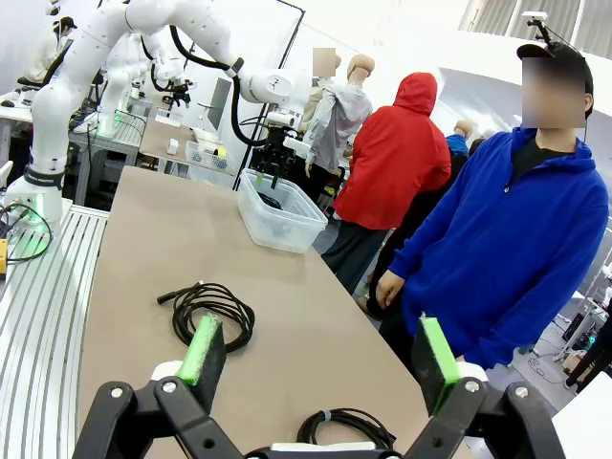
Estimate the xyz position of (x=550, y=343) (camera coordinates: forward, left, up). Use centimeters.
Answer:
(357.6, -311.7, -132.6)

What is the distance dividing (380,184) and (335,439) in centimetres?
160.4

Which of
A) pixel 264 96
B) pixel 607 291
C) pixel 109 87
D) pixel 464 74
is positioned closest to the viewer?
pixel 264 96

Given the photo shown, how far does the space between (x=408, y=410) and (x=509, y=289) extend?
374 millimetres

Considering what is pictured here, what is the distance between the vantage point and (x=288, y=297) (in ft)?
2.462

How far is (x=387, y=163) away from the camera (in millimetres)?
1852

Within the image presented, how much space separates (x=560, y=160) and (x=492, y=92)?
12.911 feet

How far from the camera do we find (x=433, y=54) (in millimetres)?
4206

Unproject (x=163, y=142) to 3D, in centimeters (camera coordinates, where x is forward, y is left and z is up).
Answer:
(205.2, 93.6, 63.6)

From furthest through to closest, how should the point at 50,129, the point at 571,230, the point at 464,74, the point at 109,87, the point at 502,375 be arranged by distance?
the point at 464,74 > the point at 502,375 > the point at 109,87 > the point at 50,129 > the point at 571,230

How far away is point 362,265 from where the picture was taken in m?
2.145

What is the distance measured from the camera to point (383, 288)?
106.6cm

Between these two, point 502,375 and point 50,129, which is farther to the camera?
point 502,375

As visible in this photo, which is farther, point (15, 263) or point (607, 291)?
point (607, 291)

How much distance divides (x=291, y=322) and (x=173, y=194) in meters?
0.570

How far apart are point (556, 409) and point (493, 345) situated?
273.8cm

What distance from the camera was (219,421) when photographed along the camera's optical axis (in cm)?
40.2

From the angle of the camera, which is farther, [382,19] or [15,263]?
[382,19]

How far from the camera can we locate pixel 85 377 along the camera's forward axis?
0.359 meters

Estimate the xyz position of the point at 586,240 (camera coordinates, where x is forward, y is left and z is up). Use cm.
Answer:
(56.7, -58.8, 0.1)

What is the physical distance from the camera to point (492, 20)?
3.603 metres

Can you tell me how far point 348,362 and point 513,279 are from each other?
42.1 cm

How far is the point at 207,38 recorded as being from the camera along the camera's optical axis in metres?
0.739
